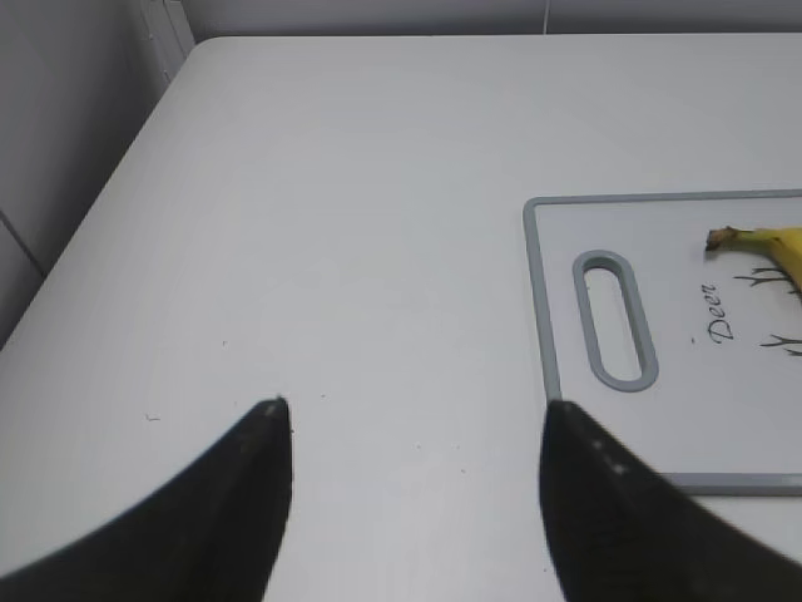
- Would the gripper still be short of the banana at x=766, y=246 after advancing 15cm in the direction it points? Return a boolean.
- true
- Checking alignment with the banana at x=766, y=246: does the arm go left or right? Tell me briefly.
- The banana at x=766, y=246? right.
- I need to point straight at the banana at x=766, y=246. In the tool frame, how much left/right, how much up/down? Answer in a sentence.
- Move 24.0cm right and 5.2cm down.
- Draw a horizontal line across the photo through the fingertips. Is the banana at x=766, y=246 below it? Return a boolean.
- False.
